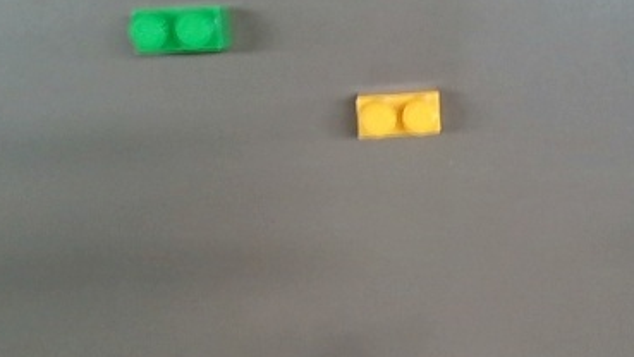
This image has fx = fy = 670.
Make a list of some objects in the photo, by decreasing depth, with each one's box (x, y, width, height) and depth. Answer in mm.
1. yellow toy brick: [356, 89, 86, 50], 494 mm
2. green toy brick: [127, 7, 105, 48], 465 mm

